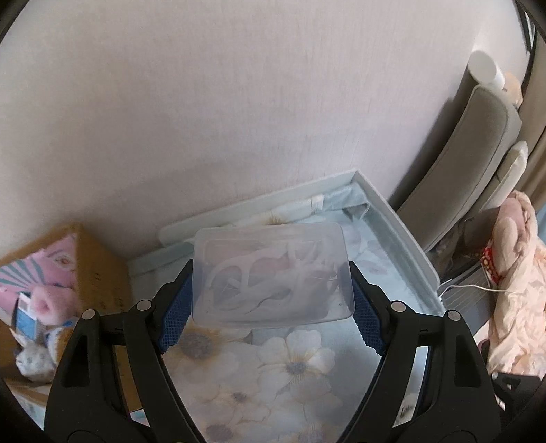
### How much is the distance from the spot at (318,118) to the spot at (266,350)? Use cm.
22.0

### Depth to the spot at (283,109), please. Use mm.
157

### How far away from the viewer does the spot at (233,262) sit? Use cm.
9.8

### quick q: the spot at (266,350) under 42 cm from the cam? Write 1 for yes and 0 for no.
1

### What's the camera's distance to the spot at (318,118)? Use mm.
175

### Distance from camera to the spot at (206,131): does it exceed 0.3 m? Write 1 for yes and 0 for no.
0

